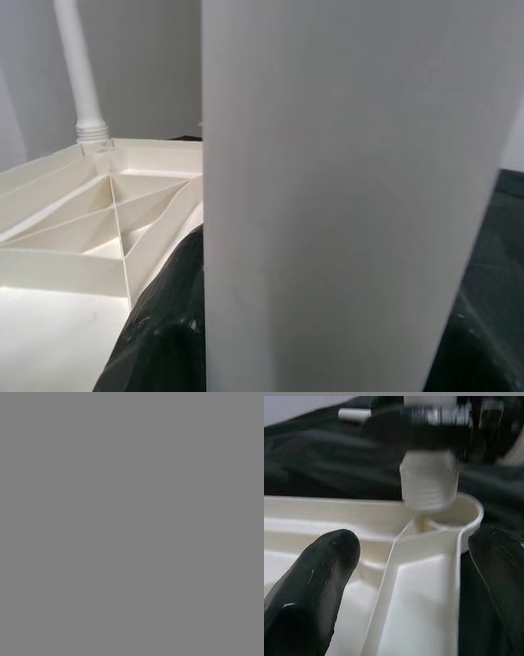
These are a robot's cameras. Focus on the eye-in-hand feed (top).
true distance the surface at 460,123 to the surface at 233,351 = 54 mm.
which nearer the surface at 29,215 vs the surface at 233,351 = The surface at 233,351.
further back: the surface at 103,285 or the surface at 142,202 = The surface at 142,202.
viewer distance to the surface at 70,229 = 302 mm.
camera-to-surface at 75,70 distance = 451 mm.
